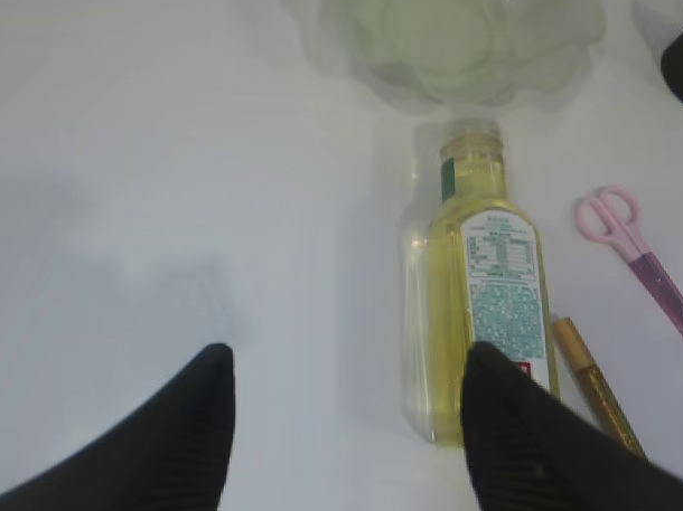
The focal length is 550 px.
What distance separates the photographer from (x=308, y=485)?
0.308 meters

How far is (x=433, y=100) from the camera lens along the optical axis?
414 millimetres

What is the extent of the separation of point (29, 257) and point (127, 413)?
0.359 feet

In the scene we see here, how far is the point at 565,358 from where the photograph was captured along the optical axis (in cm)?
35.5

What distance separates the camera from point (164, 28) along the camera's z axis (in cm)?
39.7

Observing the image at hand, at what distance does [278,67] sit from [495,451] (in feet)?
1.164

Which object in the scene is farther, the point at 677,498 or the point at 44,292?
the point at 44,292

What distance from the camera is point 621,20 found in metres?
0.475

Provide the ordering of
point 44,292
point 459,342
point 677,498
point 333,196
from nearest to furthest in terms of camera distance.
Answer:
point 677,498
point 459,342
point 44,292
point 333,196

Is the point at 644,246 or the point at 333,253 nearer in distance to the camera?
the point at 333,253

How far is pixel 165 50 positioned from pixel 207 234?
0.146 metres

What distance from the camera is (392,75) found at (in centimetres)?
41.5

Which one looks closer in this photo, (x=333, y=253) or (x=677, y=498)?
(x=677, y=498)

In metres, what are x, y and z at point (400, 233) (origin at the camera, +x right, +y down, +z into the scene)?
(0.039, -0.015, 0.369)

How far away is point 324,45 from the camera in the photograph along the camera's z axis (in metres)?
0.414

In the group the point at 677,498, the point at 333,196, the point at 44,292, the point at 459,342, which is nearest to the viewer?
the point at 677,498

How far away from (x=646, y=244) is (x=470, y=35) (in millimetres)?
207

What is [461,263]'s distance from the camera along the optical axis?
30.4 centimetres

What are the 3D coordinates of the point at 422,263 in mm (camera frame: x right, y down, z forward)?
(54, 5, 364)

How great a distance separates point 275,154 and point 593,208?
23.1cm

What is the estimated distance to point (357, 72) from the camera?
411mm

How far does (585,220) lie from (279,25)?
0.268 m

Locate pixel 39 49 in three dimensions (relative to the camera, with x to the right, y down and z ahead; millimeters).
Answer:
(-207, -141, 375)
